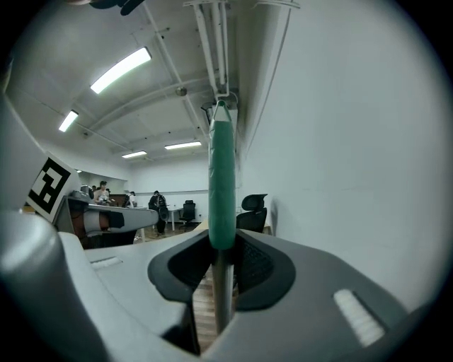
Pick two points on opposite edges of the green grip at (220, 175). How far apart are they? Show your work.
Physical size ≈ 2.2 cm
Opposite edges: (209, 175), (234, 175)
Size in pixels = 234 - 209 = 25 px
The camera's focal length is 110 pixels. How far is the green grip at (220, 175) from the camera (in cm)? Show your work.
Distance from the camera = focal length × physical size / size in pixels = 110 × 2.2 / 25 = 9.7 cm
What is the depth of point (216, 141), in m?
0.092
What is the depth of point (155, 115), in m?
2.392
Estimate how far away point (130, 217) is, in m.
0.105
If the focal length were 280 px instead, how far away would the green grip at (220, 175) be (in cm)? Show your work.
Distance from the camera = focal length × physical size / size in pixels = 280 × 2.2 / 25 = 24.6 cm
